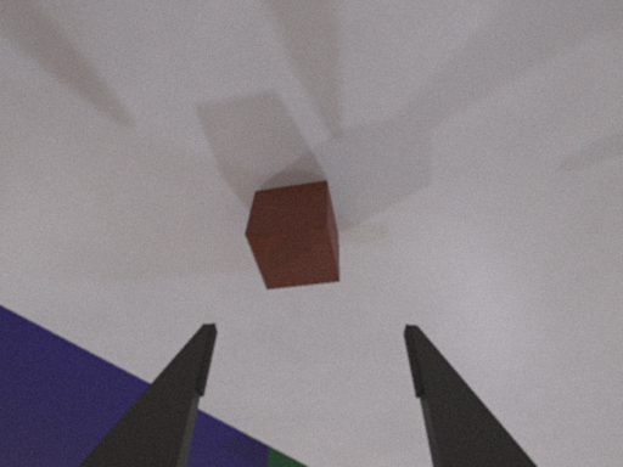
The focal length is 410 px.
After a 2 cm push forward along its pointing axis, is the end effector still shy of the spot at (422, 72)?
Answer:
Yes
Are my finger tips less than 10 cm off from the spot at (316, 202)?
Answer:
Yes
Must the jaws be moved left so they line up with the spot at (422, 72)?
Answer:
No
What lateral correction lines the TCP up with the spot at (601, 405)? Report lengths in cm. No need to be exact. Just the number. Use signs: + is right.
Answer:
18
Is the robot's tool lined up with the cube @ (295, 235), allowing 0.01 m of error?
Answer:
No
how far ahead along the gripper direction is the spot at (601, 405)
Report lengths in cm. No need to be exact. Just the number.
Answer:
4
